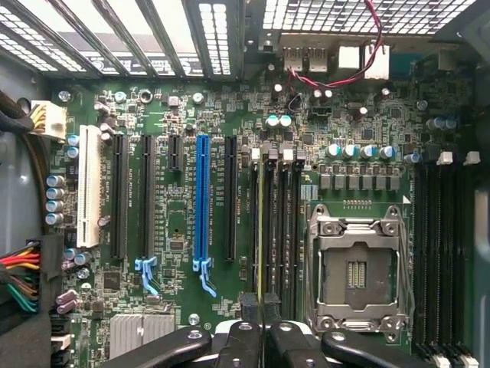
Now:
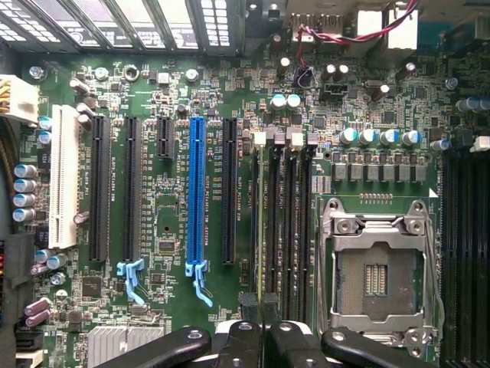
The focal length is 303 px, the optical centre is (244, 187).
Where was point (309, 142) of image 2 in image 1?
[298, 157]
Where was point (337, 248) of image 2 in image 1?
[322, 247]
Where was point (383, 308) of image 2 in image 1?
[362, 299]
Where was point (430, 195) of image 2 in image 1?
[404, 202]
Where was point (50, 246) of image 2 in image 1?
[78, 245]
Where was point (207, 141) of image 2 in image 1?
[211, 155]
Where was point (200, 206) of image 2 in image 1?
[206, 211]
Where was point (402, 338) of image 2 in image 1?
[379, 324]
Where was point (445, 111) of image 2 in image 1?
[416, 129]
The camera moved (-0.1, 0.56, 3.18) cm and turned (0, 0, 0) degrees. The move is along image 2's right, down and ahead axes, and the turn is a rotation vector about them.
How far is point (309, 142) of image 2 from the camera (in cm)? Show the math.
Same point in image 1: (298, 157)
Lens distortion: small
Corrected for the turn = (298, 157) rotated by (0, 0, 0) degrees = (298, 157)
Parallax in y = 157 - 142 = 15 px
Pixels from centre = 157 - 187 = -30 px
Depth = (focal length * move down - pixels from centre * move ahead) / parallax = (303 * 0.56 - (-30) * 3.18) / 15 = (169.68 - (-95.4)) / 15 = 265.08 / 15 = 17.7 cm
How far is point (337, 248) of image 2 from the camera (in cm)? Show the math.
Same point in image 1: (322, 247)
Lens distortion: small
Corrected for the turn = (322, 247) rotated by (0, 0, 0) degrees = (322, 247)
Parallax in x = 322 - 337 = -15 px
Pixels from centre = 322 - 244 = 78 px
Depth = (focal length * move right - pixels from centre * move ahead) / parallax = (303 * (-0.1) - 78 * 3.18) / (-15) = (-30.3 - 248.04) / (-15) = -278.34 / (-15) = 18.6 cm
